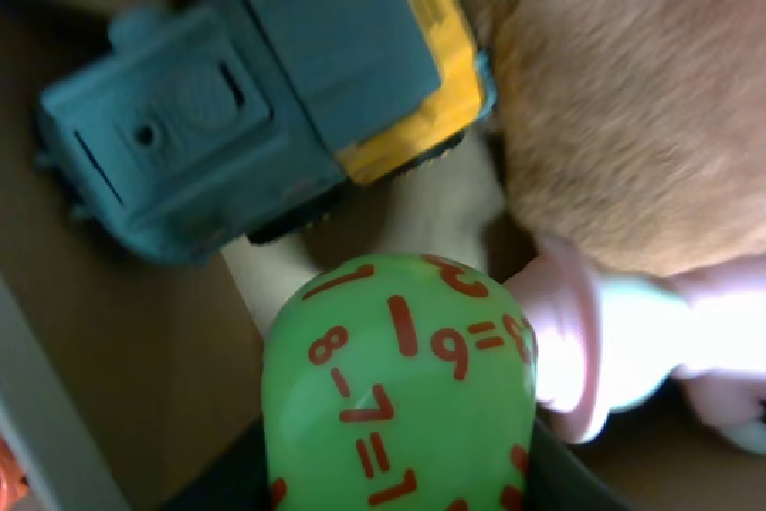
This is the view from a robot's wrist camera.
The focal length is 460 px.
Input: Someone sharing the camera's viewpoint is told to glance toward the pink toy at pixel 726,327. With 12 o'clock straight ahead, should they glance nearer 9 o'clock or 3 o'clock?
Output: 3 o'clock
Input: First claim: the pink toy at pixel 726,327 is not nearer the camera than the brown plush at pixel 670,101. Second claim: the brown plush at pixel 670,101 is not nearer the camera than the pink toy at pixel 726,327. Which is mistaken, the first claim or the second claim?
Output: The second claim
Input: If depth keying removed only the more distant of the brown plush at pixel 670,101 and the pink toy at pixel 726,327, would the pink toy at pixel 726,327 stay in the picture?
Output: No
